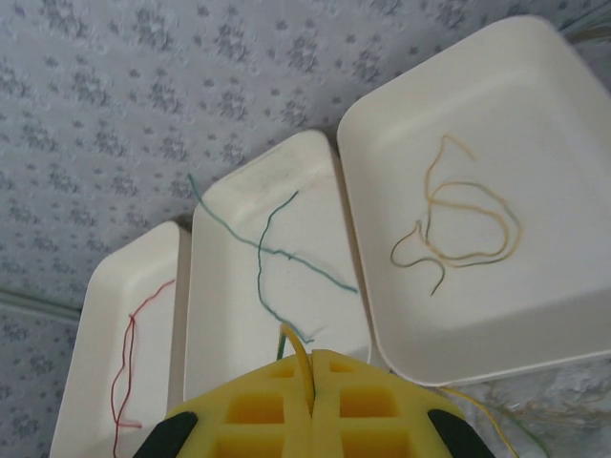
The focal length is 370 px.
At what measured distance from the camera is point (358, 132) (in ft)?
1.670

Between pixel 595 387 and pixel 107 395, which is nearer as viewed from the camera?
pixel 595 387

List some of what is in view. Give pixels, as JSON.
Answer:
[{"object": "yellow strand", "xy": [298, 344]}, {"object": "red cable", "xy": [125, 373]}, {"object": "green cables", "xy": [260, 250]}, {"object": "yellow cables", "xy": [458, 230]}]

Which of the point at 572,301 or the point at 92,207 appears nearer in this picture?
the point at 572,301

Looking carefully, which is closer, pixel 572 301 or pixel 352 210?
pixel 572 301

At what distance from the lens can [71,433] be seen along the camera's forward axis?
57.3cm

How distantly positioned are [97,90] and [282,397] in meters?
0.503

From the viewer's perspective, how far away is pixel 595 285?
0.329 metres

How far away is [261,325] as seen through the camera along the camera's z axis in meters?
0.522

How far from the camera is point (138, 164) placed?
0.561 metres

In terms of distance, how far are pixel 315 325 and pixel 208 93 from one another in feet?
1.079

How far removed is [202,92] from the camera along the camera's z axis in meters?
0.479

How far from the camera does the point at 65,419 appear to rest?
576mm

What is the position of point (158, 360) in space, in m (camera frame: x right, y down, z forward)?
(-0.246, 0.216, 0.613)

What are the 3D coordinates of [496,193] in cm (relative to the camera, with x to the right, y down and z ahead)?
(21.2, -4.0, 41.3)

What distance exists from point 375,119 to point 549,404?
0.374 m

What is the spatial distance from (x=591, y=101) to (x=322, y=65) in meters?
0.291

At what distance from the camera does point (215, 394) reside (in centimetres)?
7.1
